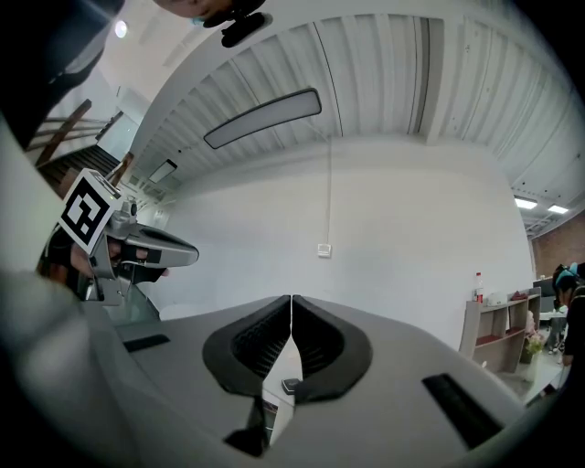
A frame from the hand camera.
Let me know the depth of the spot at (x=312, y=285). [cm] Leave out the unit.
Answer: 88.3
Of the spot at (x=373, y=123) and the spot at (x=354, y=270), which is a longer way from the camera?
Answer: spot at (x=373, y=123)
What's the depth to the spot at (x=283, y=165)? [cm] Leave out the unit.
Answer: 142.5
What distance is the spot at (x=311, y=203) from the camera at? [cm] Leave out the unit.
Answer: 111.4
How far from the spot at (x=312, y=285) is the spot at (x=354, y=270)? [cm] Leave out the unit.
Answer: 29.2
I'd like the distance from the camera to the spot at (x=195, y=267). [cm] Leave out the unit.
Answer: 140.9
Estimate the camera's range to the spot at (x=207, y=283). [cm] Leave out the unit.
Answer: 123.7
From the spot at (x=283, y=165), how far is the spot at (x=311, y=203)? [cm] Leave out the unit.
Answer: 62.7
